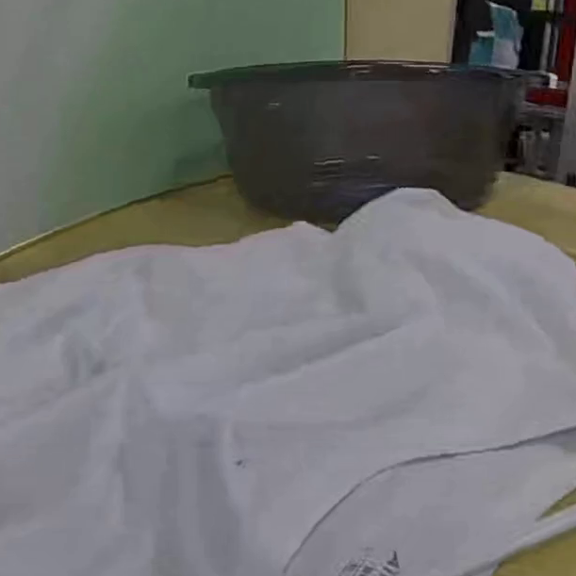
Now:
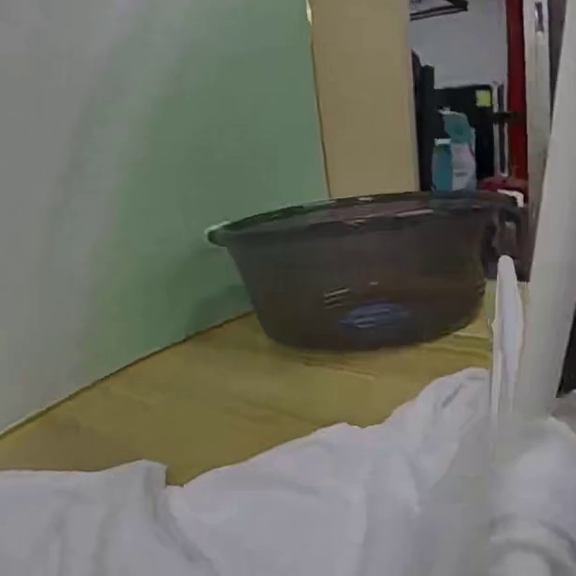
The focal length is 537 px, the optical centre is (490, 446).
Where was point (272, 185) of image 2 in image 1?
[282, 41]
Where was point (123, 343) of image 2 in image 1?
[89, 195]
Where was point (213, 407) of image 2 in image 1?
hidden
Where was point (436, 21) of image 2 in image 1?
out of view
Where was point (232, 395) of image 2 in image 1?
hidden
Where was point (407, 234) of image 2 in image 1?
[418, 96]
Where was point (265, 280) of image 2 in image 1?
[243, 132]
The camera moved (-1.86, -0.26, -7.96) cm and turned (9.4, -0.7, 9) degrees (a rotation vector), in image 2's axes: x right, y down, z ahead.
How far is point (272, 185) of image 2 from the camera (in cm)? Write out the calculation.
Same point in image 1: (282, 41)
Lens distortion: too large to triangulate
Depth ≈ 74.4 cm
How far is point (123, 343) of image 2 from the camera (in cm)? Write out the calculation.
Same point in image 1: (89, 195)
Lens distortion: too large to triangulate
Depth ≈ 58.6 cm
